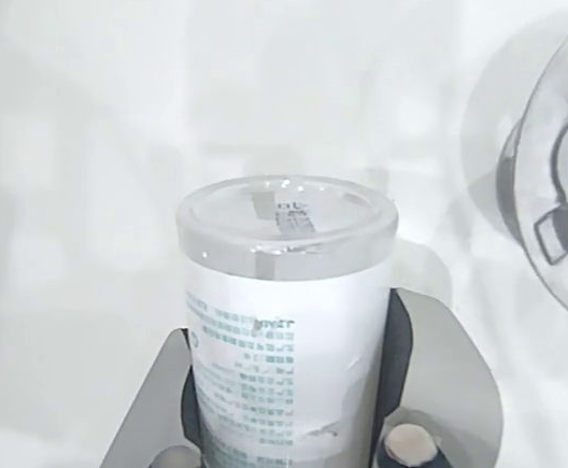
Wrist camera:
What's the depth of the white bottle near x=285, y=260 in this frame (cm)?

The depth is 7.9 centimetres.

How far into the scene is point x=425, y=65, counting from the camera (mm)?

Estimated at 133 millimetres.

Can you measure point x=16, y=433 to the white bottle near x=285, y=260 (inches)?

Roughly 5.9 inches.

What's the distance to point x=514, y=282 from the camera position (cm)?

About 13.4 centimetres from the camera.

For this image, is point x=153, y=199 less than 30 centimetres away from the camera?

Yes

